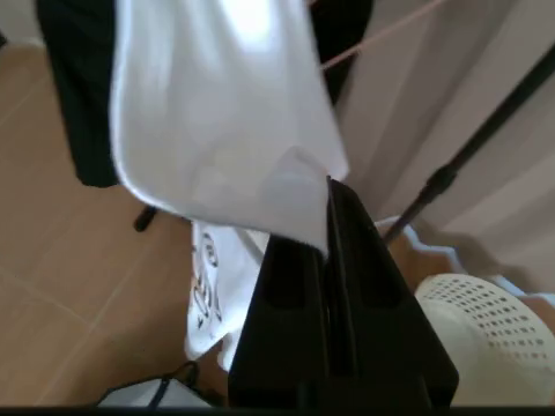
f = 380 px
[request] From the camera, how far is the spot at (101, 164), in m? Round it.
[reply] 0.67 m or so.
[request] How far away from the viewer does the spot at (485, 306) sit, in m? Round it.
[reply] Roughly 1.12 m from the viewpoint.
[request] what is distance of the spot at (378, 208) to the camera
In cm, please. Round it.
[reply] It's 125 cm away.
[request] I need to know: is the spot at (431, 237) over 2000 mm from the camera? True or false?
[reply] false
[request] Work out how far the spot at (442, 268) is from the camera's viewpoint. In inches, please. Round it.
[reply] That's 52 in.
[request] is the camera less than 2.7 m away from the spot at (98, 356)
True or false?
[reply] true
